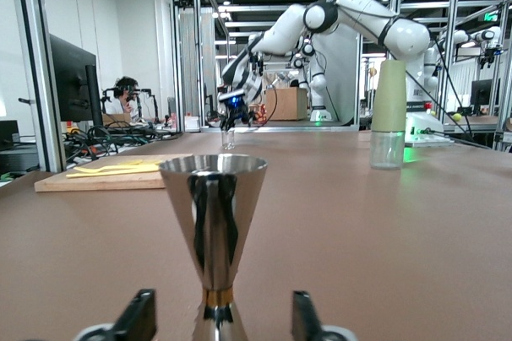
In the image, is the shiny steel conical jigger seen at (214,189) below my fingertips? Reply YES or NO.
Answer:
NO
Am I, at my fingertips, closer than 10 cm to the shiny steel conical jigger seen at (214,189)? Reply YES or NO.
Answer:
YES
